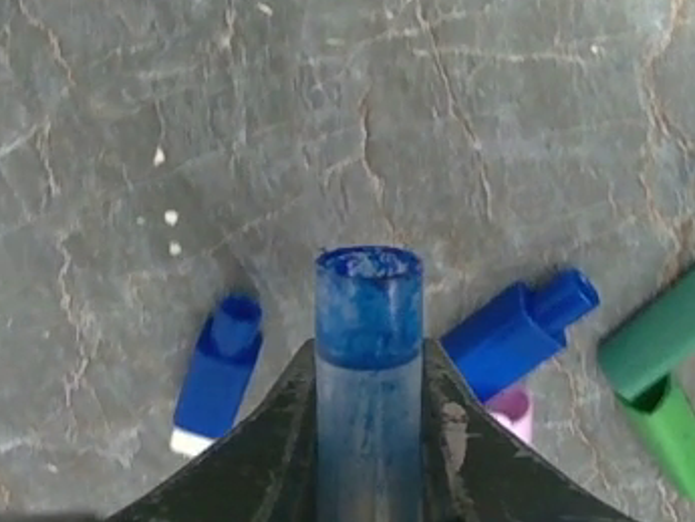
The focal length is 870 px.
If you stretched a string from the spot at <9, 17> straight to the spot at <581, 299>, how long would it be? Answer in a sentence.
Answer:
It's about 12 cm.
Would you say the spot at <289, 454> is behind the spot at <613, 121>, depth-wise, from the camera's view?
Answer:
Nope
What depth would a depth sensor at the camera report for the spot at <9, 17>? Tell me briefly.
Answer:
Depth: 15 cm.
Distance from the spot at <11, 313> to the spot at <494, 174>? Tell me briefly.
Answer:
Roughly 11 cm.
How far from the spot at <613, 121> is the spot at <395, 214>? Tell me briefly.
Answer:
Roughly 4 cm.
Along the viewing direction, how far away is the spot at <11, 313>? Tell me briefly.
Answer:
Approximately 19 cm.
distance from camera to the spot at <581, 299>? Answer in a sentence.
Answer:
Its depth is about 16 cm.
